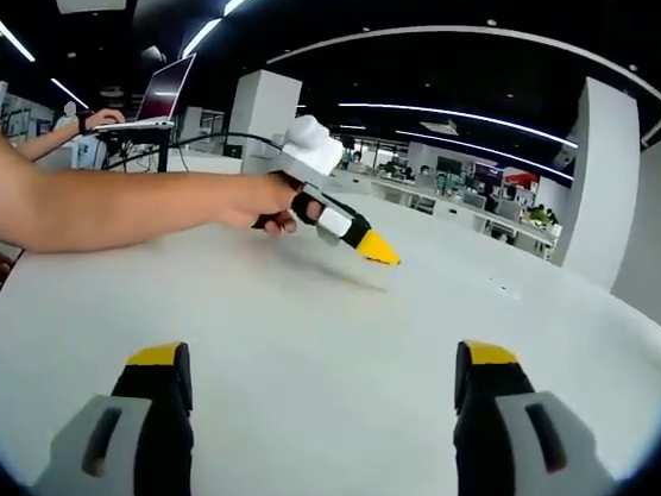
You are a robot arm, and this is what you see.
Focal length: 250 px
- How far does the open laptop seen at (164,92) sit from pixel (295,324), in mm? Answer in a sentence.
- The direct distance between pixel (295,324) and the open laptop seen at (164,92) works out to 868 millimetres.
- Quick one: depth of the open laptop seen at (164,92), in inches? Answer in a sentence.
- Relative to the camera, the open laptop seen at (164,92) sits at a depth of 22.8 inches.
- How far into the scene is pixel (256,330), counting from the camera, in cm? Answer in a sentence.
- Pixel (256,330) is at a depth of 17.8 centimetres.
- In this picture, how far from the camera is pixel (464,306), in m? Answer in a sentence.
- From where the picture was taken, pixel (464,306) is about 0.272 metres away.
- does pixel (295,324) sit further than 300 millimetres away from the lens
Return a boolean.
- False
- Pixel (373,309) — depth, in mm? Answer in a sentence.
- From the lens, pixel (373,309) is about 238 millimetres away.
